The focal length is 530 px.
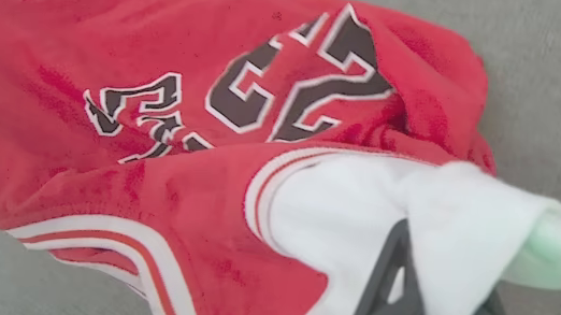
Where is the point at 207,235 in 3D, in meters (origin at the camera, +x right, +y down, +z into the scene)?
(-0.025, 0.028, 0.205)

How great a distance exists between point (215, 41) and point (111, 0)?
0.213 feet

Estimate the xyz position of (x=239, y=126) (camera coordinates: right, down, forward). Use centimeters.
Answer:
(-1.9, -1.5, 27.4)

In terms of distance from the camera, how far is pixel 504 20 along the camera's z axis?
11.79 inches

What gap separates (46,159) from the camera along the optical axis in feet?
0.917

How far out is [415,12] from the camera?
0.331 meters

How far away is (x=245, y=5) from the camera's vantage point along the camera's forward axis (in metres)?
0.316

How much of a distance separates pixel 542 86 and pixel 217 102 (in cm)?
17.5

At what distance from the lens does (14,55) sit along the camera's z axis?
30.4cm

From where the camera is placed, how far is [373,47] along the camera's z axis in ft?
0.811

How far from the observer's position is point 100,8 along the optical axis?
1.087 ft

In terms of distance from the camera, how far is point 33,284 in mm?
402

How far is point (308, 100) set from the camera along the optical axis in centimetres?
25.8

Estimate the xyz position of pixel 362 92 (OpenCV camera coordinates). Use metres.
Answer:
(0.037, -0.030, 0.245)
